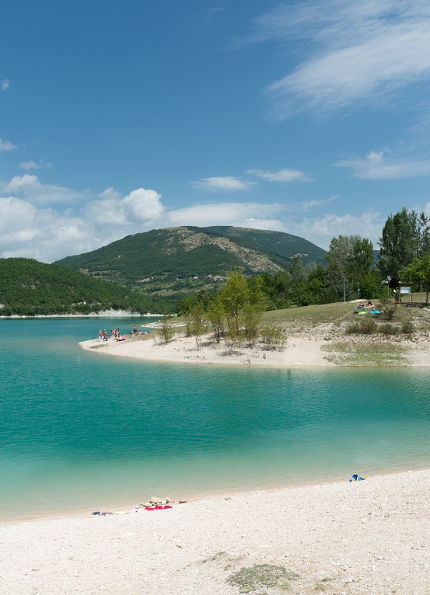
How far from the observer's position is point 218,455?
1820cm

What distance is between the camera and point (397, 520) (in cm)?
1096

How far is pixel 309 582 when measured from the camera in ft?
25.3

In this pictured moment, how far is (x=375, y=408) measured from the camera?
26406 mm

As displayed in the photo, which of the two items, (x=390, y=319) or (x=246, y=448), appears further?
(x=390, y=319)

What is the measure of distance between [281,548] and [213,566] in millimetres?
1752

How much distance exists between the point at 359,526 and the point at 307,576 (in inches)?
134

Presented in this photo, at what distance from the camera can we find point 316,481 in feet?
50.4

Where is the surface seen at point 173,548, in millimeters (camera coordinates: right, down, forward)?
(-994, 5949, 9719)

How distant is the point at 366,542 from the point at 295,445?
1011cm

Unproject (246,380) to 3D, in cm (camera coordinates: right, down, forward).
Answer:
(277, 739, 3641)

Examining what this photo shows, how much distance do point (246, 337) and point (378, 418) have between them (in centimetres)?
2810

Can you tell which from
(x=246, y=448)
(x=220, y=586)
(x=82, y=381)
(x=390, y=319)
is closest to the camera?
(x=220, y=586)

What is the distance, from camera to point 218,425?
23.0 metres

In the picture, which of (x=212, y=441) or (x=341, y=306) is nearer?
(x=212, y=441)

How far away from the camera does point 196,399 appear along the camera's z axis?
2936 centimetres

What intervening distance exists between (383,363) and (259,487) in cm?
3231

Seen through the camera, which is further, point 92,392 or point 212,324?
point 212,324

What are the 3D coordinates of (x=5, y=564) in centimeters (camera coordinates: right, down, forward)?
(-465, 591, 909)

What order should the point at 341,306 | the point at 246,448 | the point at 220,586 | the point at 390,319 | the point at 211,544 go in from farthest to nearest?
the point at 341,306, the point at 390,319, the point at 246,448, the point at 211,544, the point at 220,586

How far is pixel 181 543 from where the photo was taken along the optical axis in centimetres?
1000

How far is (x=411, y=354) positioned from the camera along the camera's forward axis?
44812 millimetres

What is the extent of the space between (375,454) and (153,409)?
14156 mm
